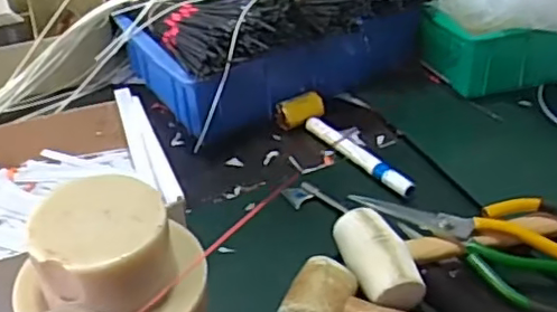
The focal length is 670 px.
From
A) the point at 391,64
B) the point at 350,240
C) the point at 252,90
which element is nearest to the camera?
the point at 350,240

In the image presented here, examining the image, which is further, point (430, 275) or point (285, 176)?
point (285, 176)

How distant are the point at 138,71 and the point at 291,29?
0.24 metres

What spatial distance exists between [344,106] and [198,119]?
17.5cm

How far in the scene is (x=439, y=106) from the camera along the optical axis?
731 millimetres

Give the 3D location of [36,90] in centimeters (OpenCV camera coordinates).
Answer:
(-27.2, -7.5, 74.1)

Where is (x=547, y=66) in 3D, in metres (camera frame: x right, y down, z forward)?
(0.291, -0.097, 0.749)

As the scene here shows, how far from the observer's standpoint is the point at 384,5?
0.69m

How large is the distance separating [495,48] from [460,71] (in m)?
0.04

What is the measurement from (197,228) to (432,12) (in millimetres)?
354

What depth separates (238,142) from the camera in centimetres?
68.8

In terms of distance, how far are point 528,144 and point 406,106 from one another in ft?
0.43

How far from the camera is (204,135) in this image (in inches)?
25.53

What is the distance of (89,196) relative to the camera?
0.38 m

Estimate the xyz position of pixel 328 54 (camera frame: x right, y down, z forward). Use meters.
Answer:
(0.053, -0.107, 0.713)

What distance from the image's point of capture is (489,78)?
72.8 cm

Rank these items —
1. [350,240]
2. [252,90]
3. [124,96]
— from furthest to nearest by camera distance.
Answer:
1. [252,90]
2. [124,96]
3. [350,240]

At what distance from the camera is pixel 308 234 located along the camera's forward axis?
1.841ft

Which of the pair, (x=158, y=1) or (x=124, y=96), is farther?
(x=158, y=1)

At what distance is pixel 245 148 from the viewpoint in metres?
0.68

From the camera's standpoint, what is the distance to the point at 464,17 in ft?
2.41

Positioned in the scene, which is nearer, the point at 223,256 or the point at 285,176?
the point at 223,256

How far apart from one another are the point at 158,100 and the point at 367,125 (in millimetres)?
235
